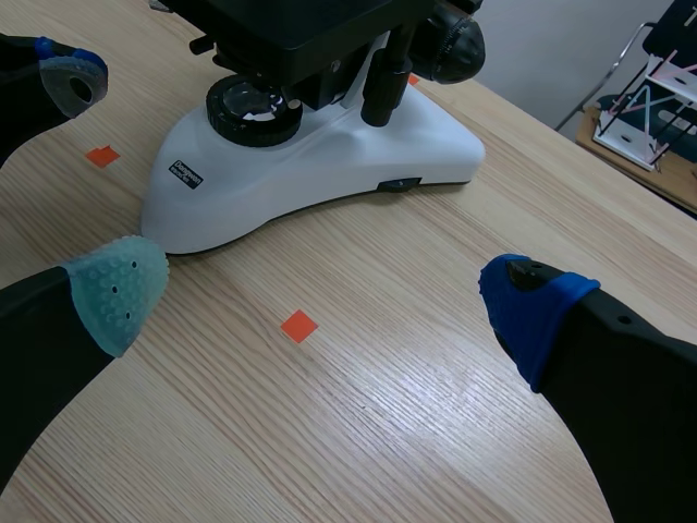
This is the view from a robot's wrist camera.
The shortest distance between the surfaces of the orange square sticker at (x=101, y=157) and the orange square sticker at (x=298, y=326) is 197 mm.
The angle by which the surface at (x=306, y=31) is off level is 13 degrees.
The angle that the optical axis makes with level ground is 57 degrees.
